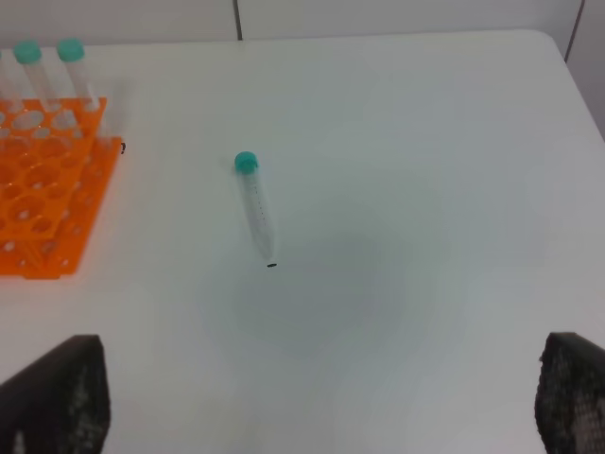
The lateral offset of the rack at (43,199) from the gripper fingertips is 0.21 metres left.
The photo places the test tube at a depth of 0.50 metres.
In the gripper's forward direction, the gap from the tips to the rack measures 0.33 metres.
Horizontally, the test tube is offset from the gripper to the left.
